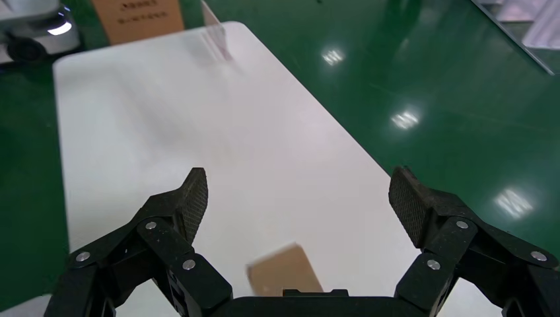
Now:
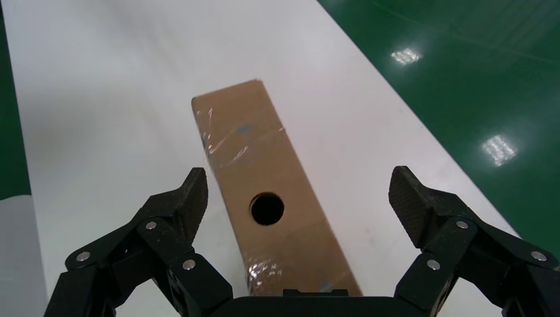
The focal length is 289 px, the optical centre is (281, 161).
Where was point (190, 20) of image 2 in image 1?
[217, 138]
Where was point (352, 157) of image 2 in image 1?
[370, 267]
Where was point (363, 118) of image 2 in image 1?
[376, 226]
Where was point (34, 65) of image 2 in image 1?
[83, 187]
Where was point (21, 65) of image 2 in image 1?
[73, 187]
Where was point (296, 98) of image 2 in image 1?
[314, 209]
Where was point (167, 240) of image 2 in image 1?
on the gripper
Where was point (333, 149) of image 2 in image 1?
[351, 259]
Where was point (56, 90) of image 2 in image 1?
[101, 210]
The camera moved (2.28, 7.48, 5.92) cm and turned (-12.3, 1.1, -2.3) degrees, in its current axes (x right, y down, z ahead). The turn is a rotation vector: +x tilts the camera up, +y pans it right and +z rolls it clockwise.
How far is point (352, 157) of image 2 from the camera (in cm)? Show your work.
Match in image 1: (370, 267)
Lens distortion: small
Without the rotation = (370, 267) rotated by (12.3, -1.1, 2.3) degrees = (357, 204)
Disparity in y = 204 - 157 = 47 px
Pixels from centre = 204 - 161 = 43 px
Depth = (focal length * move down - pixels from centre * move ahead) / disparity = (289 * 7.48 - 43 * 5.92) / 47 = (2161.72 - 254.56) / 47 = 1907.16 / 47 = 40.6 cm
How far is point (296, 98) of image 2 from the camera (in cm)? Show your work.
Match in image 1: (314, 209)
Lens distortion: small
Without the rotation = (314, 209) rotated by (12.3, -1.1, 2.3) degrees = (307, 148)
Disparity in y = 148 - 98 = 50 px
Pixels from centre = 148 - 161 = -13 px
Depth = (focal length * move down - pixels from centre * move ahead) / disparity = (289 * 7.48 - (-13) * 5.92) / 50 = (2161.72 - (-76.96)) / 50 = 2238.68 / 50 = 44.8 cm
